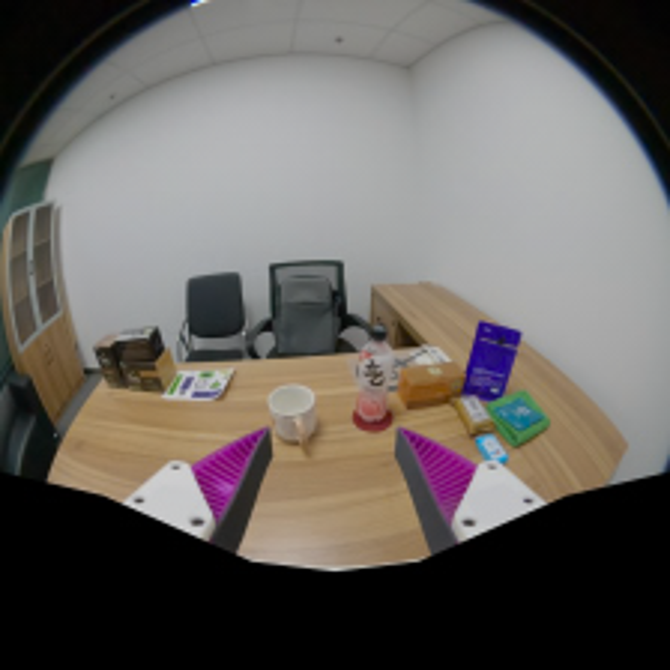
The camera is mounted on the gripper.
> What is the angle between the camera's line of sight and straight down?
Approximately 64 degrees
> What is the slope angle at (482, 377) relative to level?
Approximately 76 degrees
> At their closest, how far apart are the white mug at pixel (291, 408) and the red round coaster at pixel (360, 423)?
Approximately 0.09m
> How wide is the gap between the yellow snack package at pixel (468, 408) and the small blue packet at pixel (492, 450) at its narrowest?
Approximately 0.02m
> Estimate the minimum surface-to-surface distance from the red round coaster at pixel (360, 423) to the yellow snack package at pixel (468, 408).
Approximately 0.16m
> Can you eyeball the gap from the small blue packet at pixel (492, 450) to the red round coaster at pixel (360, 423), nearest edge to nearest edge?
Approximately 0.19m
